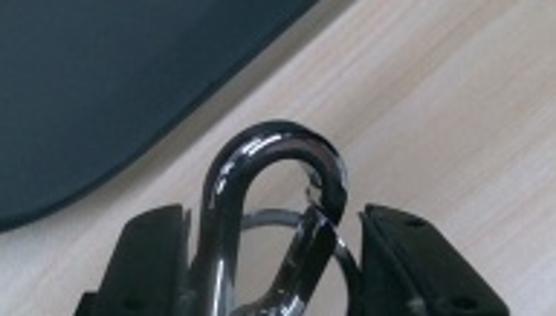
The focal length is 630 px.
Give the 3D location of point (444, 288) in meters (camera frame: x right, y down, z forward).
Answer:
(0.021, 0.017, 0.081)

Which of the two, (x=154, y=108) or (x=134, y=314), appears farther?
(x=154, y=108)

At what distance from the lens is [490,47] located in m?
0.200

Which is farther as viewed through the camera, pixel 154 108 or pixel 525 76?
pixel 525 76

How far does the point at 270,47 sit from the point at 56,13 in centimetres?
6.1

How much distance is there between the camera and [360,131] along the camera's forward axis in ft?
0.626

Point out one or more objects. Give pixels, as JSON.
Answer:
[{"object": "shiny steel carabiner", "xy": [264, 268]}]

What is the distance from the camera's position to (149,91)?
178 millimetres

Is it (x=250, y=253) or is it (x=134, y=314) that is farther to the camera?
(x=250, y=253)

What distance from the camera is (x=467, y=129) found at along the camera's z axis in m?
0.198

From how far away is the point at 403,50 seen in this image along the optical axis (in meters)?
0.194

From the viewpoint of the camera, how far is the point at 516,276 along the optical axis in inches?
7.93

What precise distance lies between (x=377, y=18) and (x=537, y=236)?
0.275 feet

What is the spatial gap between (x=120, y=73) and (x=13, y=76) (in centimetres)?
2.9

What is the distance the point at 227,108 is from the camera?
0.598 feet

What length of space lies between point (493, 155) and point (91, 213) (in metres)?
0.122

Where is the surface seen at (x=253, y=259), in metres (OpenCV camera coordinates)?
(-0.008, 0.030, 0.183)

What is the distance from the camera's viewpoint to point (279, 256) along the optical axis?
0.604ft
